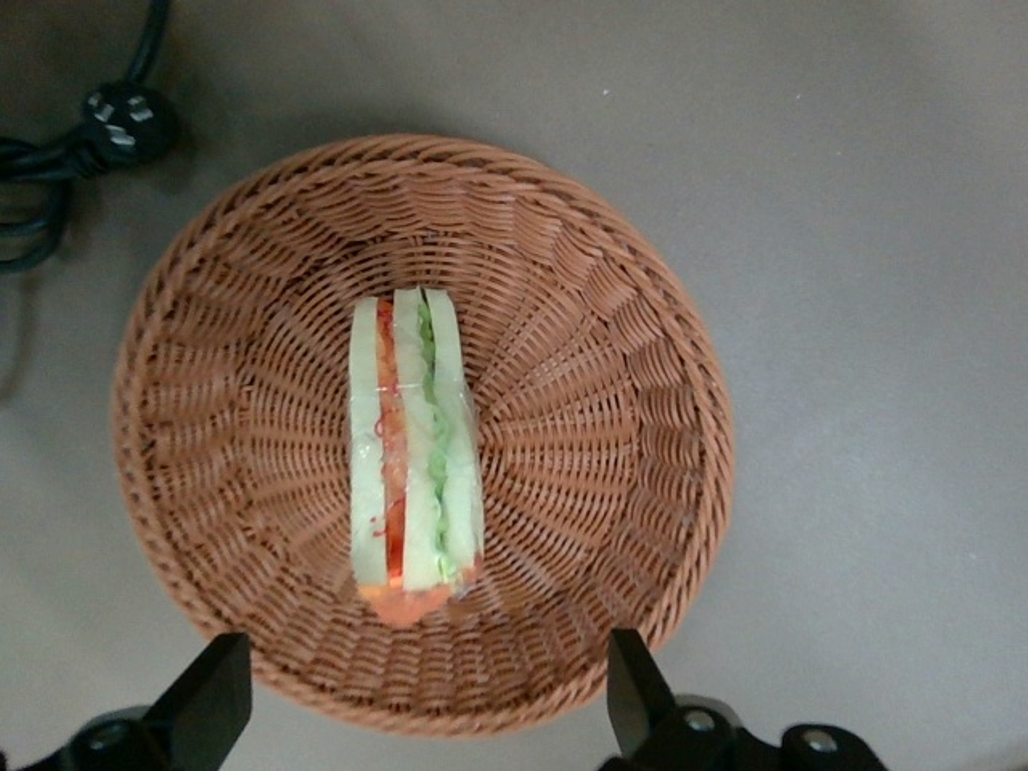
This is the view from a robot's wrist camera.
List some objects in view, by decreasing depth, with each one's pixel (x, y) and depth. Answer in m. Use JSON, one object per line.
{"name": "brown wicker basket", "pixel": [598, 384], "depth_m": 0.315}
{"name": "wrapped sandwich", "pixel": [416, 516], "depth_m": 0.248}

